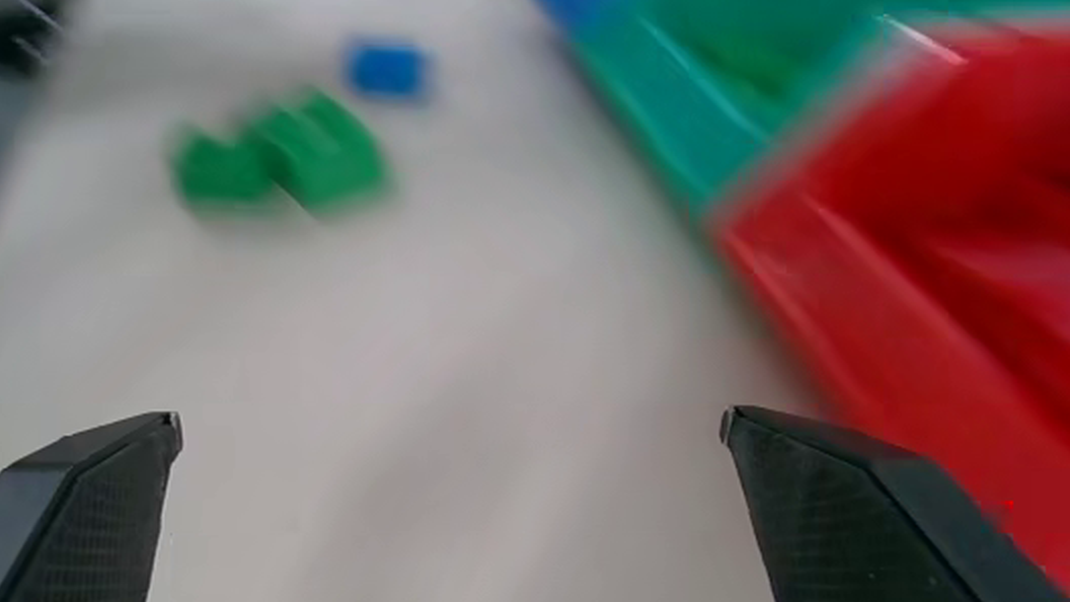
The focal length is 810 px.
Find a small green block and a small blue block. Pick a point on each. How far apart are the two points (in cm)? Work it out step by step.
Small green block: pixel (215, 169), depth ≈ 26.1 cm
Small blue block: pixel (381, 67), depth ≈ 32.1 cm
Gap in the image plane ≈ 7.5 cm
Depth gap = 32.1 − 26.1 = 6.0 cm
Straight-line distance = √(gap in the image plane² + depth gap²) = √(7.5² + 6.0²) = 9.6 cm
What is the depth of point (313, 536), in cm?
17.4
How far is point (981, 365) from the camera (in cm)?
15.1
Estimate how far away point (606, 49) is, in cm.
28.1
